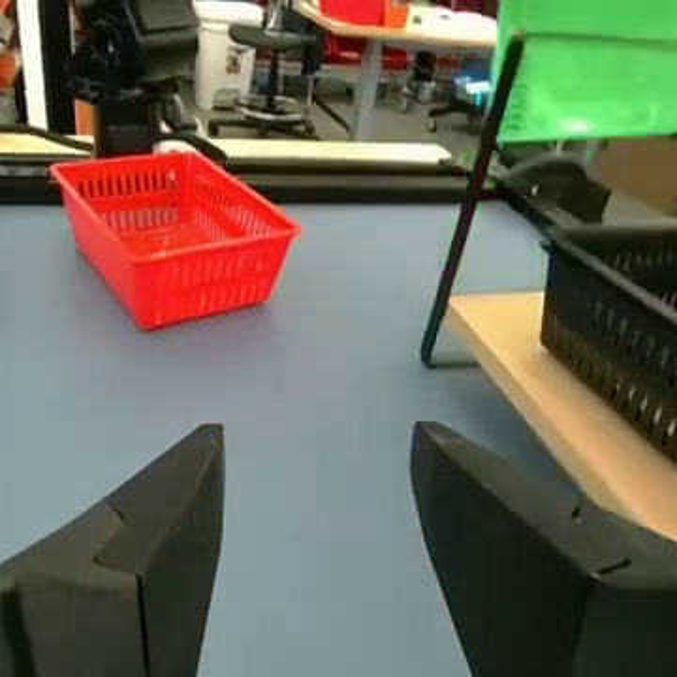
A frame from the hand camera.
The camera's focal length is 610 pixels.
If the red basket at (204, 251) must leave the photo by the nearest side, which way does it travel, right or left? Left.
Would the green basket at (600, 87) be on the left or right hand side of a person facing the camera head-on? Left.
